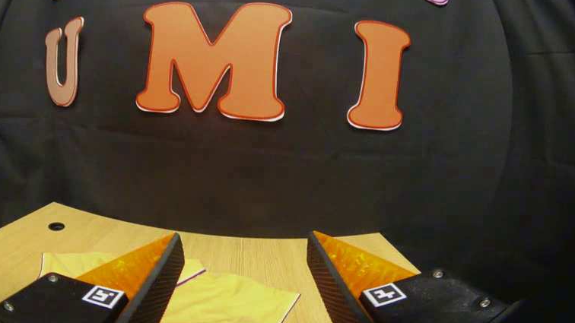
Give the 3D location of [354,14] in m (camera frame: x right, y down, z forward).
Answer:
(0.184, -0.392, 0.482)

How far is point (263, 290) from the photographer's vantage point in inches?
17.22

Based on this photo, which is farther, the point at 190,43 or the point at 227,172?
the point at 227,172

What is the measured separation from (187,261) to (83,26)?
744 millimetres

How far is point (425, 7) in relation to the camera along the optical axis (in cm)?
49.5

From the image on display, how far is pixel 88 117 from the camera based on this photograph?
1.566 ft

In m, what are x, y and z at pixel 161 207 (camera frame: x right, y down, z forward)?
(-0.336, 0.155, 0.600)

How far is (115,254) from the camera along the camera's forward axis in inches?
17.01

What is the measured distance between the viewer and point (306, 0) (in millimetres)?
457

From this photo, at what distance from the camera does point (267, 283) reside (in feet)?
1.52

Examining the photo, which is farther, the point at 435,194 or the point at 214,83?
the point at 435,194

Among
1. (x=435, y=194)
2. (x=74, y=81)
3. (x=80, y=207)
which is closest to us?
(x=74, y=81)

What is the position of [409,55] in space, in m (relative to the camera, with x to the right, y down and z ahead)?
(0.338, -0.293, 0.533)

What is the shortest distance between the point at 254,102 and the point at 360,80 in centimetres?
26.0

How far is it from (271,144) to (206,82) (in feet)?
0.72

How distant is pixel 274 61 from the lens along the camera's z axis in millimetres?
495

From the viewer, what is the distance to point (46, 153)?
48.4cm

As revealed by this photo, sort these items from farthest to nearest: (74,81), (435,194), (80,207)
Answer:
(435,194) > (80,207) > (74,81)

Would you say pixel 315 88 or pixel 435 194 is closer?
pixel 315 88

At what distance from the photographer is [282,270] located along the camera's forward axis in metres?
0.52

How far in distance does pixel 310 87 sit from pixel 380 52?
21.3cm

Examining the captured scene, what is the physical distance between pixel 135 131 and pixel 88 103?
0.17 m

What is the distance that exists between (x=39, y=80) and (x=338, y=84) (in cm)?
84.9
